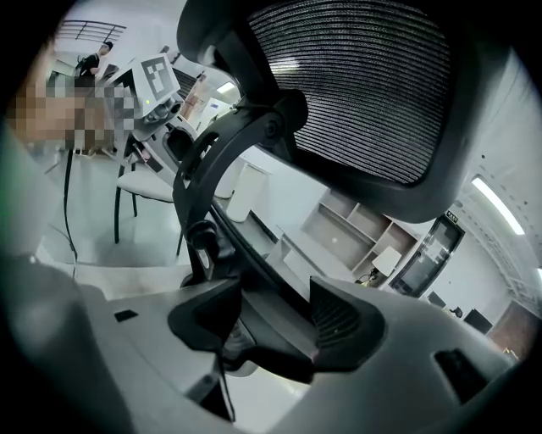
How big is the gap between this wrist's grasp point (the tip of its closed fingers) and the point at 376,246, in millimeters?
1121

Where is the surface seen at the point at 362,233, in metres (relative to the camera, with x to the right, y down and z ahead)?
(0.771, 0.148, 0.966)

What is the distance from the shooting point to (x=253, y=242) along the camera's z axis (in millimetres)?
1476

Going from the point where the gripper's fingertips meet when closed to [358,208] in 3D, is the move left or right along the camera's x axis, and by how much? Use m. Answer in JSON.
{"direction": "right", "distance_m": 0.749}

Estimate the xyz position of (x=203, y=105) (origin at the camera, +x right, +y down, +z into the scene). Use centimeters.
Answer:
(-222.5, -355.4, 305.0)

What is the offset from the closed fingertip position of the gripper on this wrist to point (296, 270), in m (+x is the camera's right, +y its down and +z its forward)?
(0.253, 0.512, 1.149)

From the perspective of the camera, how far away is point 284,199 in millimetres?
1585

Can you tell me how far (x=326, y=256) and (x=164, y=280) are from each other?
1208mm

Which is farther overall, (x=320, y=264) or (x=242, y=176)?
(x=242, y=176)

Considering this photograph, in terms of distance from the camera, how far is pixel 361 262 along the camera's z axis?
89.6cm

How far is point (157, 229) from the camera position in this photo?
851mm

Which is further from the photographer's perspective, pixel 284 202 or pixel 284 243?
pixel 284 202

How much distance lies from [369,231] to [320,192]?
57.6cm

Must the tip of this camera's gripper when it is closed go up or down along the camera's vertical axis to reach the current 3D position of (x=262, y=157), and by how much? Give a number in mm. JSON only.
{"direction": "up", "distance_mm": 1013}

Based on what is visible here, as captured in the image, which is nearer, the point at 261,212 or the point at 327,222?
the point at 327,222

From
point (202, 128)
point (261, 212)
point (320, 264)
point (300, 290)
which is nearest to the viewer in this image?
point (320, 264)

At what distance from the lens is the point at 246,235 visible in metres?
1.53

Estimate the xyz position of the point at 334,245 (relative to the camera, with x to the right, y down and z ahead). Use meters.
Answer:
(0.594, 0.280, 1.146)

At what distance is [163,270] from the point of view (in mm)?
647

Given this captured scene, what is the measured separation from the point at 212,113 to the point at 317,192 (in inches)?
173.03

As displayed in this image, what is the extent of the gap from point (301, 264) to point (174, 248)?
3.758 ft

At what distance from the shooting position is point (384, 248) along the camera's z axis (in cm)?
82.0

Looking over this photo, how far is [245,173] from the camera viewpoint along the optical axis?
1452 mm

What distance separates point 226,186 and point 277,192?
0.89 metres

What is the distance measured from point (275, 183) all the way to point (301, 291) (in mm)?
1328

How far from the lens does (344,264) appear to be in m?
1.04

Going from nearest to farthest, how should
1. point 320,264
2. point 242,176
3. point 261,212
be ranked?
1. point 320,264
2. point 242,176
3. point 261,212
